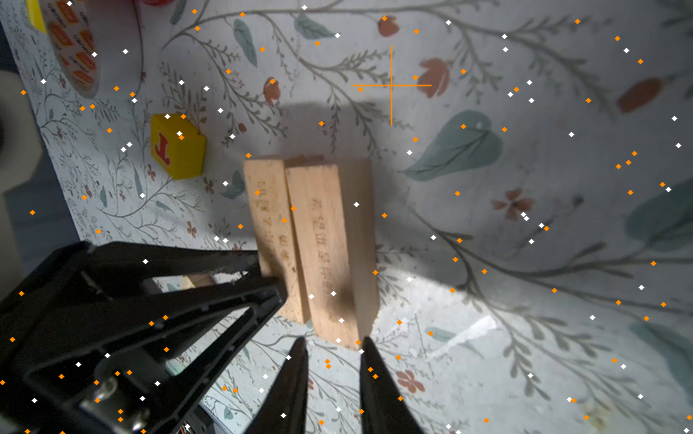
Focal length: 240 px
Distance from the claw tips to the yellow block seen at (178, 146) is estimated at fourteen centimetres.
